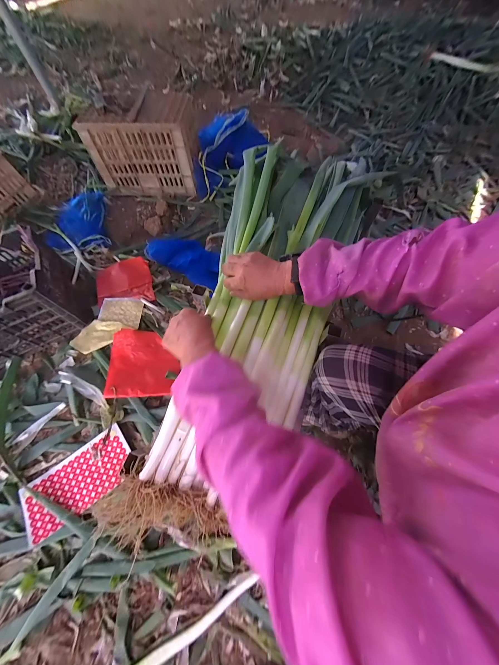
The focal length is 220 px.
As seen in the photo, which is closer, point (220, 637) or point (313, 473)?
point (313, 473)

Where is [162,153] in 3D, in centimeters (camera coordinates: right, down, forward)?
(-41.4, -84.8, 104.6)

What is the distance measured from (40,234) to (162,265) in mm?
639

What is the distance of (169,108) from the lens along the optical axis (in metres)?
1.292

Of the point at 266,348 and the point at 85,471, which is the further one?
the point at 85,471

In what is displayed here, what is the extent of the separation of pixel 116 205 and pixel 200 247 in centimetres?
61.3

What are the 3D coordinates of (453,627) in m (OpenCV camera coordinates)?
(0.100, 0.145, 0.108)

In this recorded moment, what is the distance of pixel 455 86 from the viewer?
1.485 metres

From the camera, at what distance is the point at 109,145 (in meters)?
1.027

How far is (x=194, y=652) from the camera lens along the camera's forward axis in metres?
0.534

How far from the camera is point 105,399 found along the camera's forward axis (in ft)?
2.437

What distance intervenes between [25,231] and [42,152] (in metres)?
1.034

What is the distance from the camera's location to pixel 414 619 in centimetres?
11.5

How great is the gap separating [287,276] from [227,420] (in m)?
0.243

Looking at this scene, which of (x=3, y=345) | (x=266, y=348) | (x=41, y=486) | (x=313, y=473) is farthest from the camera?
(x=3, y=345)

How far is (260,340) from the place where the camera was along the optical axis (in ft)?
1.381

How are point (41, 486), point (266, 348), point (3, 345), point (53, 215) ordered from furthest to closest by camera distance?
point (53, 215)
point (3, 345)
point (41, 486)
point (266, 348)

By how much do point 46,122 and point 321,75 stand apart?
6.670ft

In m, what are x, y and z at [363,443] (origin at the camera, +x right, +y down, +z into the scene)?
(0.360, 0.352, 0.700)

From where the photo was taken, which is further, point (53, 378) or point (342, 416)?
point (53, 378)

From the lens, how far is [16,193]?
111.5 cm

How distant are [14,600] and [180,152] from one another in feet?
5.340

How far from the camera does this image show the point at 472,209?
1189 millimetres
